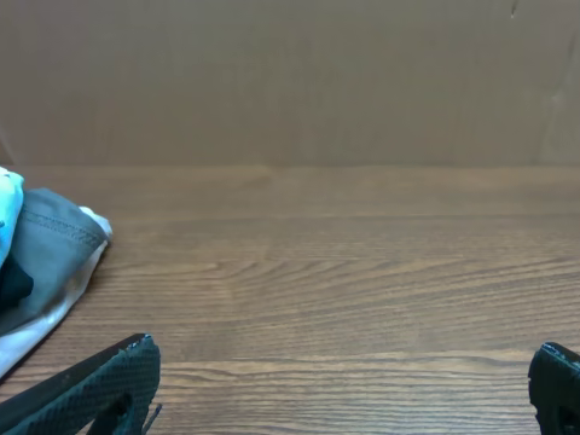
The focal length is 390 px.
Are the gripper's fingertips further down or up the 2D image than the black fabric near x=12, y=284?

down

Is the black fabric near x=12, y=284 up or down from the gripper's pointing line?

down

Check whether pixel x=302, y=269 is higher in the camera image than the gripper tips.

yes

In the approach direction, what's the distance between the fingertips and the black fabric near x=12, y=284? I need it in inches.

6 in

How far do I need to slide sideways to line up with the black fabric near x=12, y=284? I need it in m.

left by 0.23 m

